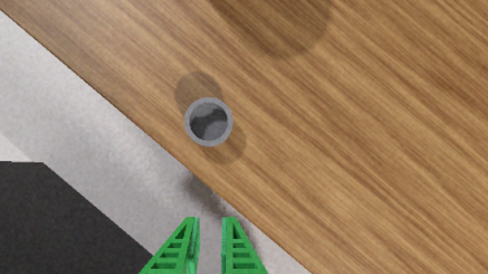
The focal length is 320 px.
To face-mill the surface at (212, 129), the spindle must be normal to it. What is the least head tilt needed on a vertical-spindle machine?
0 deg
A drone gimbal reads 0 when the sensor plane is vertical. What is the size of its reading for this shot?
84 deg
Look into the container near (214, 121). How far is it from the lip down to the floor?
0.022 m
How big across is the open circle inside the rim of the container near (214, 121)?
0.035 m
